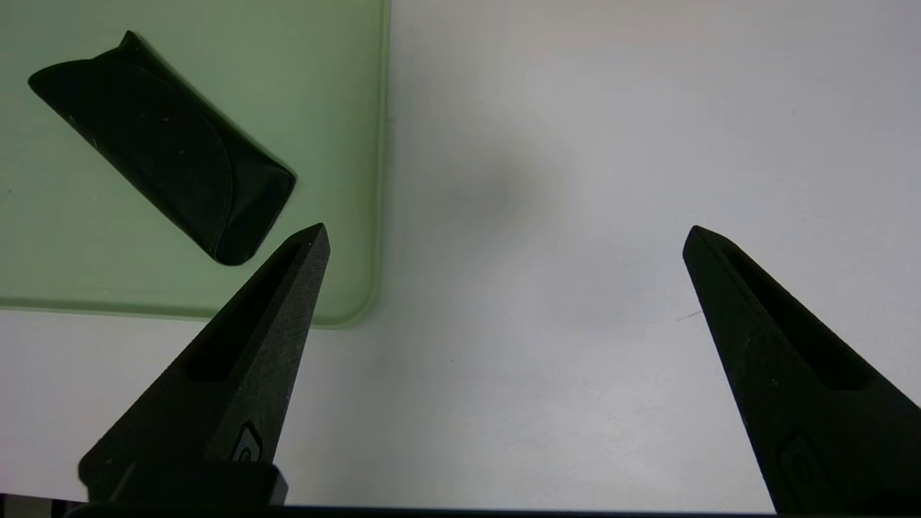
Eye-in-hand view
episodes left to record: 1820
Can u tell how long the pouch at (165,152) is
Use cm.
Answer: At full length, the pouch at (165,152) measures close to 16.3 centimeters.
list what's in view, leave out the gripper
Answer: black pouch-like case, green tray, white tabletop
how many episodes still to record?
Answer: 1820 episodes
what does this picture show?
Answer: A two-fingered black gripper is over a white table, with a black pouch-like case lying in a light green tray at the upper left.
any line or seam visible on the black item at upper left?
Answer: Yes, a curved flap edge runs across it near its lower right end.
